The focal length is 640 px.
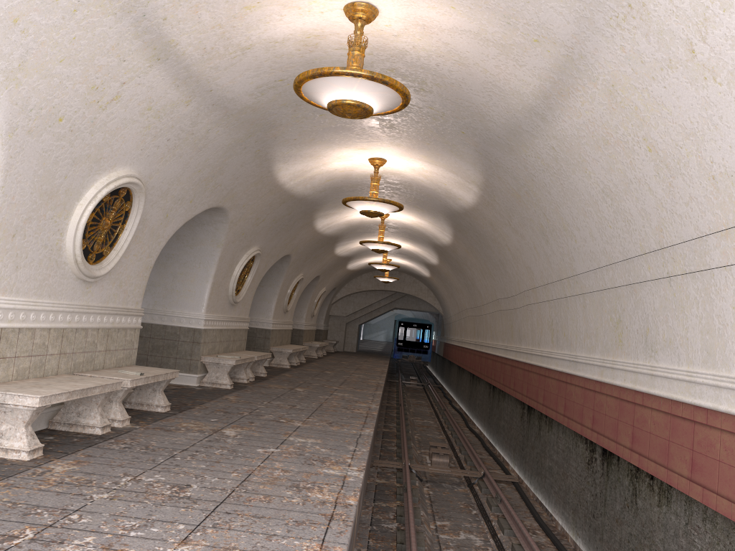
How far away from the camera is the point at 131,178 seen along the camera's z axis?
257 inches

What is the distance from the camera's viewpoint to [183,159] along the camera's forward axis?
739 cm

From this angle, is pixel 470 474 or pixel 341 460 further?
pixel 470 474

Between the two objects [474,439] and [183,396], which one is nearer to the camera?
[183,396]

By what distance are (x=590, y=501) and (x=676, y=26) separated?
5417 mm

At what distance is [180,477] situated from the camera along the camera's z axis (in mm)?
4887

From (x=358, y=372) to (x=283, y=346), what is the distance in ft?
7.57

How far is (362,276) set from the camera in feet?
96.8

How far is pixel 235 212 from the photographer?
33.3 ft

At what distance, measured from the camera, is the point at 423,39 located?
5.83 metres

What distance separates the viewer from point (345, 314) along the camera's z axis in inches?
1192

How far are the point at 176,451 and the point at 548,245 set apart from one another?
5316 mm

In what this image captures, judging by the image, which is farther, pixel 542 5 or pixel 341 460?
pixel 341 460

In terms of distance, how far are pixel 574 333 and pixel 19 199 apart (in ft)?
20.8

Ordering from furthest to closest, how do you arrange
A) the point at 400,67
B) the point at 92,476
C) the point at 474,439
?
the point at 474,439
the point at 400,67
the point at 92,476

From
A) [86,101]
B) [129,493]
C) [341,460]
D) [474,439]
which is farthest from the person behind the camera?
[474,439]

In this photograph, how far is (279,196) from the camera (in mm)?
11116

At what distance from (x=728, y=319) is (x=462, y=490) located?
671 centimetres

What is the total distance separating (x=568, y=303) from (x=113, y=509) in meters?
6.17

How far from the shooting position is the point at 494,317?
14.5 m

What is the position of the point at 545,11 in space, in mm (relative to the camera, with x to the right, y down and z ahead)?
(1273, -1890, 4560)

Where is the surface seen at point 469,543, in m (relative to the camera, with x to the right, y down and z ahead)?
(1.21, 3.20, 7.61)

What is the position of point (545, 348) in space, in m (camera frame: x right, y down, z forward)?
(2.71, 1.10, 9.65)
